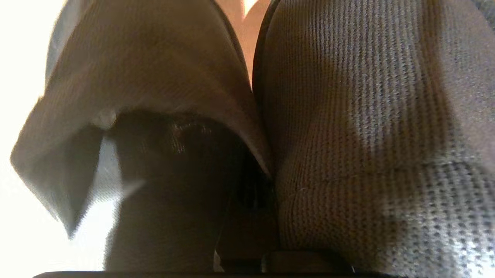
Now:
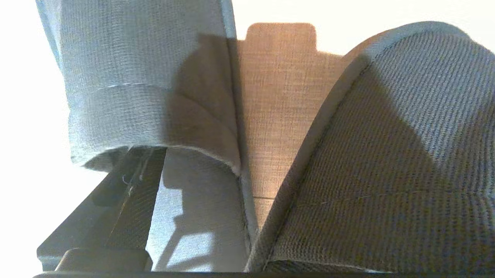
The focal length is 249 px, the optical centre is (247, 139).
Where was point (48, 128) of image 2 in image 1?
[15, 55]
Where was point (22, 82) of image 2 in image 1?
out of view
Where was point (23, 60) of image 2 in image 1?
out of view
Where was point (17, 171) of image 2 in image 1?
out of view
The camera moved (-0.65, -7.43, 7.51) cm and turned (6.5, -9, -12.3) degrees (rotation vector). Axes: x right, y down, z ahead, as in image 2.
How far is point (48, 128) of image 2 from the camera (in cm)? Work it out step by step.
Same point in image 1: (15, 55)
Lens distortion: small
Corrected for the turn = (15, 55) rotated by (-6.5, 9, 12.3) degrees = (102, 56)
Parallax in y = 56 - 128 = -72 px
Pixels from centre = 56 - 139 = -83 px
Depth = (focal length · move down - pixels from centre · move ahead) / parallax = (249 · (-7.43) - (-83) · 7.51) / (-72) = (-1850.07 - (-623.33)) / (-72) = -1226.74 / (-72) = 17.0 cm
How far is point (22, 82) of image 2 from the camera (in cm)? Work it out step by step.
Same point in image 1: out of view, so can't triangulate
Depth ≈ 16.5 cm
